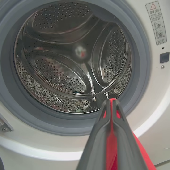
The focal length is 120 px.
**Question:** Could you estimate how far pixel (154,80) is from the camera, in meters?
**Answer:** ~0.245 meters

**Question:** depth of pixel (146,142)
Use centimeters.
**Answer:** ~31.5 centimeters

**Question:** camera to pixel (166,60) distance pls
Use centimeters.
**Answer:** ~22.2 centimeters

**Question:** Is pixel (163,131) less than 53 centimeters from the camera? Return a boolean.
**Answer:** true

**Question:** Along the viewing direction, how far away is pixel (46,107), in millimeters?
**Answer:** ~338 millimeters

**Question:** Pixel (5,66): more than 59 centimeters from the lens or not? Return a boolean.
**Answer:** false

